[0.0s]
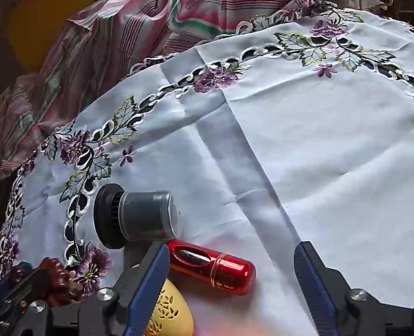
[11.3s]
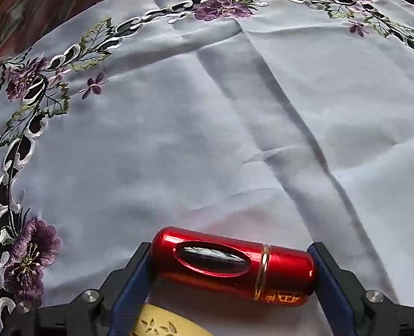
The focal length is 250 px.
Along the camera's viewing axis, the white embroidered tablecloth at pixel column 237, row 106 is 16.0 cm out.
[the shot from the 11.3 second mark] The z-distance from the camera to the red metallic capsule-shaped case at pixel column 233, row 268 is 9.3 cm.
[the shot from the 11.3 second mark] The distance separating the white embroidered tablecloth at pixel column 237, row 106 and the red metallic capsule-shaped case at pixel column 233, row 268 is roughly 10.5 cm.
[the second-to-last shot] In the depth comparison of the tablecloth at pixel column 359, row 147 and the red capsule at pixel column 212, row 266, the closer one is the red capsule.
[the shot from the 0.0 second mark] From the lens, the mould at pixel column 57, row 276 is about 17.2 cm away.
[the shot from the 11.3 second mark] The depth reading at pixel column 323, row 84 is 16.3 cm.
